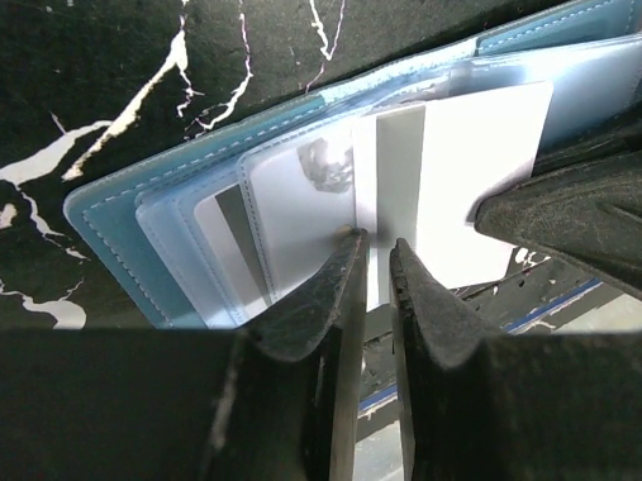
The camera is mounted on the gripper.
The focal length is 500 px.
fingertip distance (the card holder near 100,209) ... 7.5cm
